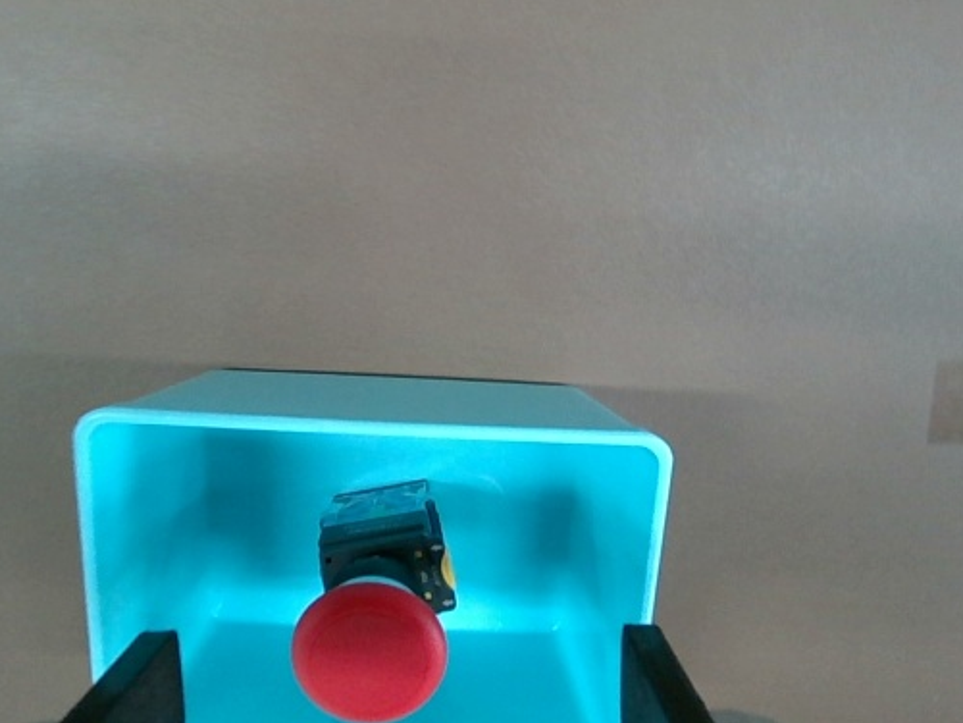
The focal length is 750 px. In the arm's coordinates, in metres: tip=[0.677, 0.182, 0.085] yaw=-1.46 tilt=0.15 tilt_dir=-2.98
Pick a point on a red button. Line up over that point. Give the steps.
Red button: at (368, 654)
Where the gripper would land: (410, 598)
Error right in the picture ≈ -0.009 m
Error up in the picture ≈ -0.012 m
Picture right, in the arm's axes = (cos(yaw), sin(yaw)) = (cos(-1.46), sin(-1.46)) = (0.111, -0.994)
Picture up, in the arm's axes = (-sin(yaw), cos(yaw)) = (0.994, 0.111)
Move = error right * picture right + error up * picture up = -0.009 * (0.111, -0.994) + (-0.012) * (0.994, 0.111) = (-0.013, 0.008) m
Goal = tip + move = (0.677, 0.182) + (-0.013, 0.008) = (0.664, 0.190) m
Length of the move = sqrt((-0.013)^2 + 0.008^2) = 0.015 m
Lined up already (within 0.02 m)? 0.015 < 0.02, so yes
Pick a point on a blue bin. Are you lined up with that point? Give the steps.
Blue bin: at (370, 403)
Where the gripper would land: (410, 598)
Error right in the picture ≈ -0.010 m
Error up in the picture ≈ 0.041 m
Picture right, in the arm's axes = (cos(yaw), sin(yaw)) = (cos(-1.46), sin(-1.46)) = (0.111, -0.994)
Picture up, in the arm's axes = (-sin(yaw), cos(yaw)) = (0.994, 0.111)
Move = error right * picture right + error up * picture up = -0.010 * (0.111, -0.994) + 0.041 * (0.994, 0.111) = (0.040, 0.014) m
Goal = tip + move = (0.677, 0.182) + (0.040, 0.014) = (0.717, 0.196) m
Length of the move = sqrt(0.040^2 + 0.014^2) = 0.042 m
Lined up (within 0.02 m)? 0.042 >= 0.02, so no
